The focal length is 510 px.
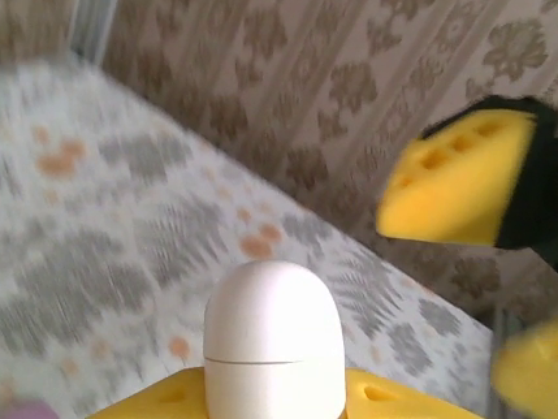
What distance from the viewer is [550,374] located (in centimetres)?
12.1

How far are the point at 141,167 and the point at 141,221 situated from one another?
0.10 metres

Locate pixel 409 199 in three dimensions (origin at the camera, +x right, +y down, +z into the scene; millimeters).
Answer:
(46, -3, 182)

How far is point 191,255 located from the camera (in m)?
0.53

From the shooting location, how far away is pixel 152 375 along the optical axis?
1.327 ft

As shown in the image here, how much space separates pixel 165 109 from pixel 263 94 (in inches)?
6.88

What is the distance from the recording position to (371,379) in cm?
8.2

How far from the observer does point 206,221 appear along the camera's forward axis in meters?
0.58

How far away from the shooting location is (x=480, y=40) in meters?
0.59

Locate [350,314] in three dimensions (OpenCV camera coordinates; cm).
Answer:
(7.9, 11.7, 56.7)

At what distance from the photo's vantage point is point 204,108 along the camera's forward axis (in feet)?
2.53

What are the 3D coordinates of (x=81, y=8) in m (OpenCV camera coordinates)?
(-0.295, -0.299, 0.744)

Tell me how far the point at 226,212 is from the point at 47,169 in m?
0.21

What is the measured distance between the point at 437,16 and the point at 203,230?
37.0cm

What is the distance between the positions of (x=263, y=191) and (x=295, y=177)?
92mm

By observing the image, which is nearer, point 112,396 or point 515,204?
point 515,204

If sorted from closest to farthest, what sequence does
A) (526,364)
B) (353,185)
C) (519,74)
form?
1. (526,364)
2. (519,74)
3. (353,185)

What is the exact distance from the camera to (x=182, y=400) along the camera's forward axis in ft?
0.25

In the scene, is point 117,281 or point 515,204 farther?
point 117,281

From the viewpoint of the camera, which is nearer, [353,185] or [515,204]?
[515,204]

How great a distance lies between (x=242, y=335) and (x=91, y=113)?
2.098 feet

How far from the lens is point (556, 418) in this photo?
12.5 centimetres

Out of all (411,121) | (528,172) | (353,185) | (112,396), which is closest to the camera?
(528,172)
